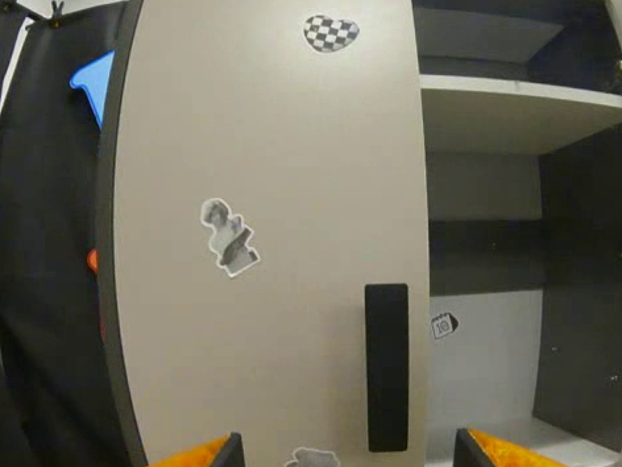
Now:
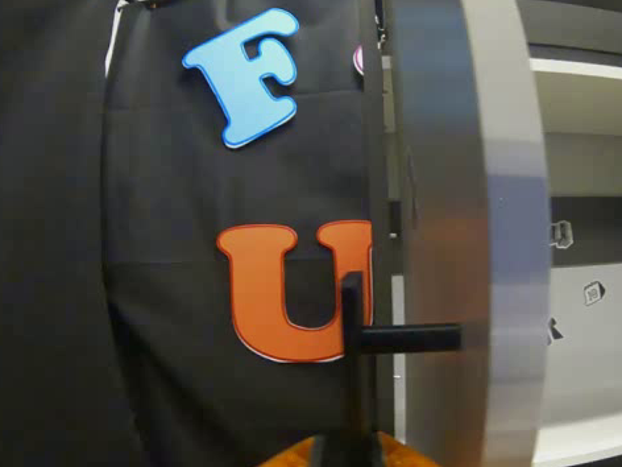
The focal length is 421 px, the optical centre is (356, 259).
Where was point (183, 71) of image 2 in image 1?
[70, 92]
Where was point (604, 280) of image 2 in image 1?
[457, 312]
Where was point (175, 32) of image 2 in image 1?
[68, 52]
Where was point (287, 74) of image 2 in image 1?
hidden
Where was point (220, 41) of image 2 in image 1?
[104, 61]
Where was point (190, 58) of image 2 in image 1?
[77, 79]
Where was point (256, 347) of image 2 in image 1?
hidden
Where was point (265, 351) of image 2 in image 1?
hidden
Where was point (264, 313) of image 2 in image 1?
hidden
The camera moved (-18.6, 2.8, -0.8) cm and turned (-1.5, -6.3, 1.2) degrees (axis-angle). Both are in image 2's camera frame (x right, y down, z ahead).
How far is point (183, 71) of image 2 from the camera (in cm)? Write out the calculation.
Match in image 1: (70, 92)
Lens distortion: too large to triangulate
Depth by eye ≈ 78.8 cm
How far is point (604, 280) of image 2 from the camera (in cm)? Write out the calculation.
Match in image 1: (457, 312)
Lens distortion: too large to triangulate
Depth by eye ≈ 59.1 cm
